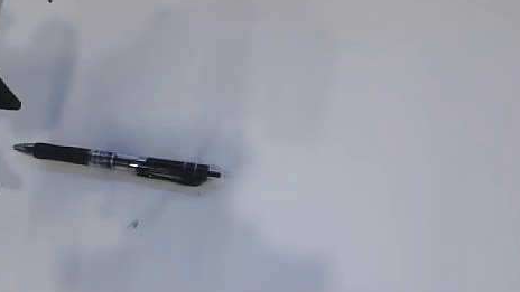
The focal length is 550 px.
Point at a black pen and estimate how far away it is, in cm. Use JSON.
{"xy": [188, 173], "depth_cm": 37.3}
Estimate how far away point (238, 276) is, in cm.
36.2
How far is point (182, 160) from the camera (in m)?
0.385
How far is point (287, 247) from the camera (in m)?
0.365
